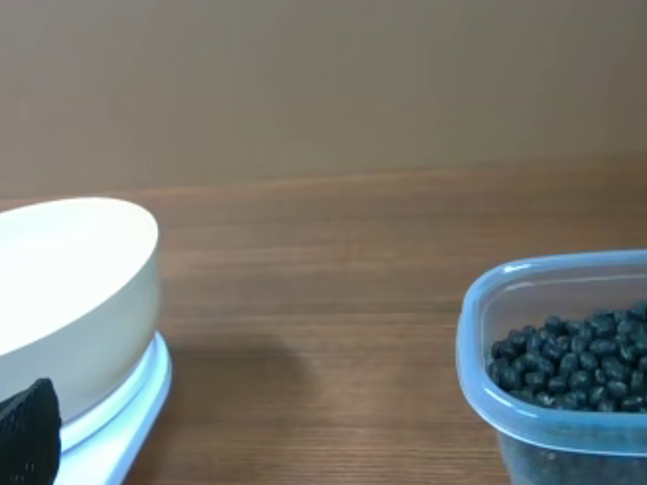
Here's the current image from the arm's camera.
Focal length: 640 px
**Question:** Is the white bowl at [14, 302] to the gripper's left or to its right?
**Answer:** Left

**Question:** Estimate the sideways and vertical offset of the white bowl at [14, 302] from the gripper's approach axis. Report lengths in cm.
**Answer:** 22.4 centimetres left, then 15.8 centimetres down

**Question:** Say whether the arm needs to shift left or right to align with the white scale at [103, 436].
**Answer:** Left

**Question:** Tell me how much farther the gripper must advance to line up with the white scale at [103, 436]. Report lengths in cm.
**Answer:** 17.0 centimetres

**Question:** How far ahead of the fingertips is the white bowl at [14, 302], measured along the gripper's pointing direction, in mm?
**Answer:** 260 millimetres

